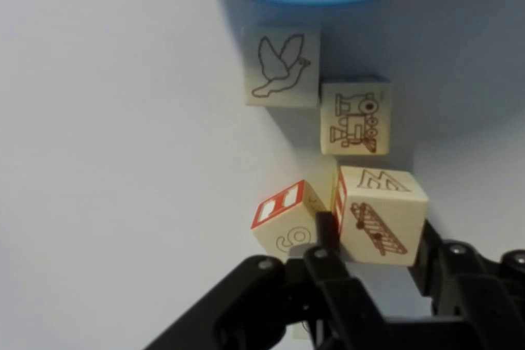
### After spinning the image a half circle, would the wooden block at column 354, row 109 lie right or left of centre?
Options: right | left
left

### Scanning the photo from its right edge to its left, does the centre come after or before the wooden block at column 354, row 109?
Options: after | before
after

